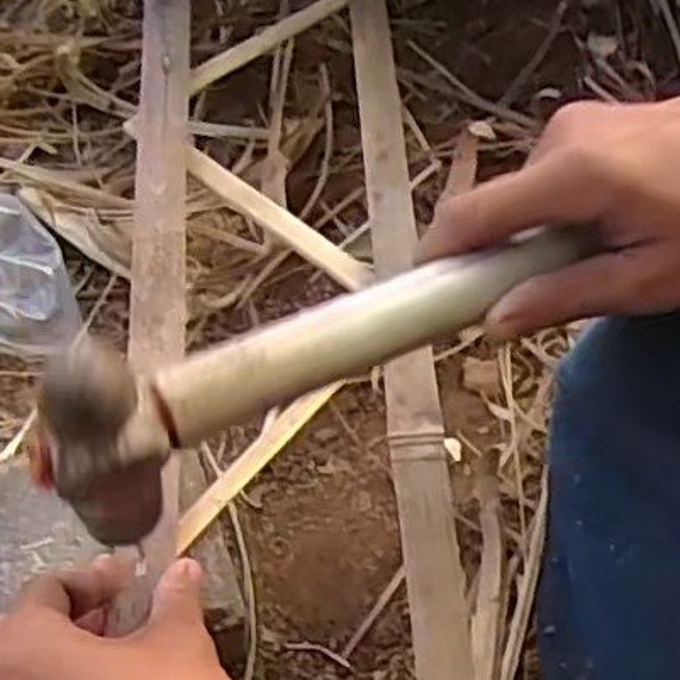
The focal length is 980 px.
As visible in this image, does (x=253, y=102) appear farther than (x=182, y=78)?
Yes

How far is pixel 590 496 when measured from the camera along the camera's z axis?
37.8cm

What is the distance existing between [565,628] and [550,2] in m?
0.47

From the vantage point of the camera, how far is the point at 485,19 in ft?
2.23

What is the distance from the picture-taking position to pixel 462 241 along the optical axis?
32.8 centimetres

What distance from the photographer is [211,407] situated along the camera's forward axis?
0.29 meters

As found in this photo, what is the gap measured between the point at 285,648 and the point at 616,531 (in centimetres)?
15.3

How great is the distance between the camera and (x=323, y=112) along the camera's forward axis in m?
0.60

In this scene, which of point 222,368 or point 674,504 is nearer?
point 222,368

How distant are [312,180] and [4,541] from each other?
0.940ft

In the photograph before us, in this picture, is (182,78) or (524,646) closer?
(524,646)

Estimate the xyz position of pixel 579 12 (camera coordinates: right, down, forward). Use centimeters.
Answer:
(16.3, -22.5, 69.8)

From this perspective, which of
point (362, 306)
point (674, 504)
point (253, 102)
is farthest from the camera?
point (253, 102)

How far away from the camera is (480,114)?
2.042 ft

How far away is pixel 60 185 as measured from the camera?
0.55 metres

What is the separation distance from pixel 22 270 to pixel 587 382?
0.948ft

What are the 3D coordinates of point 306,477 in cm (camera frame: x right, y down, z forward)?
(-1.7, 6.7, 47.1)

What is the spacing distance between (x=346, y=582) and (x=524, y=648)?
0.267 feet

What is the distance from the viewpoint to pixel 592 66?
65.7cm

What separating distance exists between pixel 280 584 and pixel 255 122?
30.6cm

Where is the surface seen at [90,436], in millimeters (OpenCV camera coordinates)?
(-67, 26, 256)

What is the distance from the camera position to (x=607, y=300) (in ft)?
1.07

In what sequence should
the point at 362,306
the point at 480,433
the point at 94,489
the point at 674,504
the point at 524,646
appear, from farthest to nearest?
the point at 480,433, the point at 524,646, the point at 674,504, the point at 362,306, the point at 94,489
